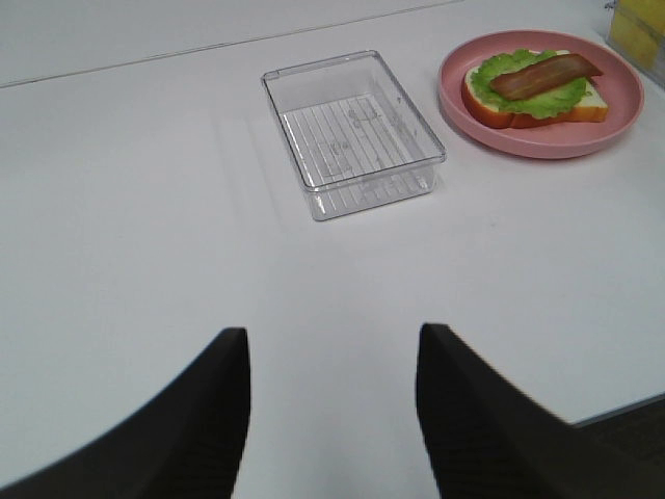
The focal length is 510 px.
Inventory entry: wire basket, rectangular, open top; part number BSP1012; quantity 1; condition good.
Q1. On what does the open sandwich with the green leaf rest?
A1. On a pink plate

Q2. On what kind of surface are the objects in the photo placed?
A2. The objects are placed on a plain white tabletop.

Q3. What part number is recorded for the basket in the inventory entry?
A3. BSP1012

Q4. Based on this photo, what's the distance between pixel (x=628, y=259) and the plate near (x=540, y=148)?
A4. 0.130 metres.

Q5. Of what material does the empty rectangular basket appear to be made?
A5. Metal wire

